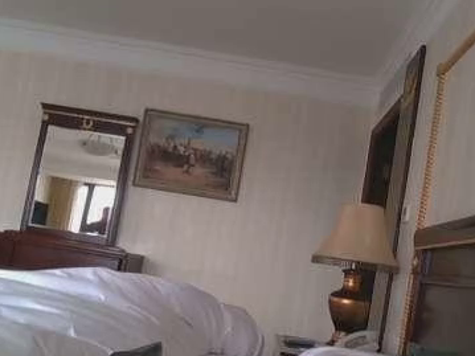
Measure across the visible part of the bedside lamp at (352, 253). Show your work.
True span ≈ 54.5 cm
Opposite edges: (342, 209), (367, 316)
Span in the image = √((367 − 342)² + (316 − 209)²) = 110 px
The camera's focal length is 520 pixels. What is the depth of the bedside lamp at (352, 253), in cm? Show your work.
Distance = focal length × true span ÷ span in the image = 520 × 54.5 ÷ 110 = 257.6 cm
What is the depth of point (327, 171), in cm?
395.6
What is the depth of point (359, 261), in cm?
246.9
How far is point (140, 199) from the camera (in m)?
3.931
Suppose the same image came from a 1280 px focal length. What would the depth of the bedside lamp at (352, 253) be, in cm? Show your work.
Distance = focal length × true span ÷ span in the image = 1280 × 54.5 ÷ 110 = 634.2 cm
